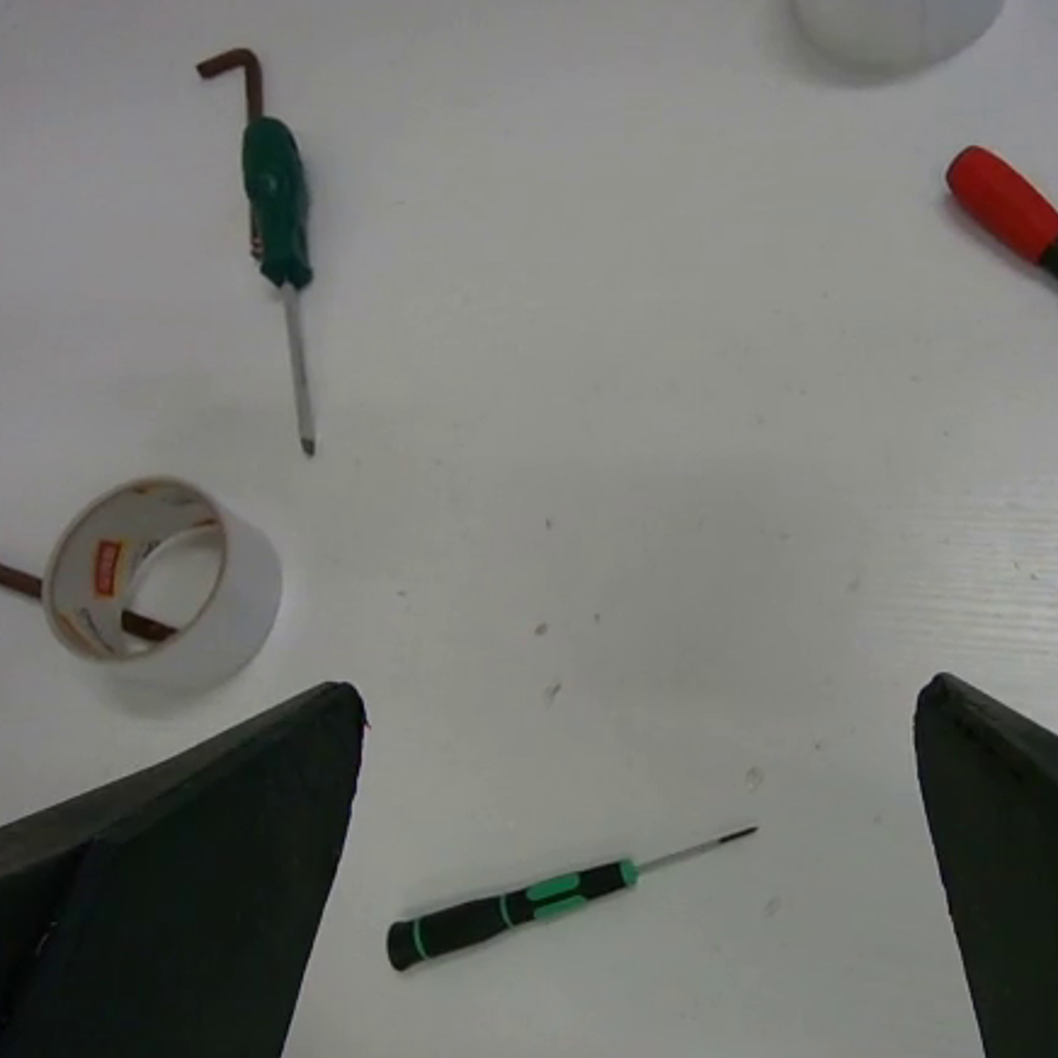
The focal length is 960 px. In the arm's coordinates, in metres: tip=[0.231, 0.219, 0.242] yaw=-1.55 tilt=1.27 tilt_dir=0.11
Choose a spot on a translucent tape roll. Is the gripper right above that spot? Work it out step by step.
Translucent tape roll: at (132, 525)
Going straight down, the gripper lands at: (833, 852)
Gap right in the image: about -0.300 m
Gap up in the image: about 0.152 m
Image right, in the arm's axes = (cos(yaw), sin(yaw)) = (cos(-1.55), sin(-1.55)) = (0.021, -1.000)
Image up, in the arm's axes = (-sin(yaw), cos(yaw)) = (1.000, 0.021)
Move = gap right * image right + gap up * image up = -0.300 * (0.021, -1.000) + 0.152 * (1.000, 0.021) = (0.146, 0.303) m
New position = tip + move = (0.231, 0.219) + (0.146, 0.303) = (0.377, 0.522) m
Length of the move = sqrt(0.146^2 + 0.303^2) = 0.336 m
Lined up (within 0.02 m)? 0.336 >= 0.02, so no
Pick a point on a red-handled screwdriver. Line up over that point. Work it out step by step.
Red-handled screwdriver: at (988, 185)
Going straight down, the gripper lands at: (833, 852)
Gap right in the image: about 0.086 m
Gap up in the image: about 0.253 m
Image right, in the arm's axes = (cos(yaw), sin(yaw)) = (cos(-1.55), sin(-1.55)) = (0.021, -1.000)
Image up, in the arm's axes = (-sin(yaw), cos(yaw)) = (1.000, 0.021)
Move = gap right * image right + gap up * image up = 0.086 * (0.021, -1.000) + 0.253 * (1.000, 0.021) = (0.255, -0.081) m
New position = tip + move = (0.231, 0.219) + (0.255, -0.081) = (0.486, 0.138) m
Length of the move = sqrt(0.255^2 + (-0.081)^2) = 0.268 m
Lined up before moving (within 0.02 m)? 0.268 >= 0.02, so no
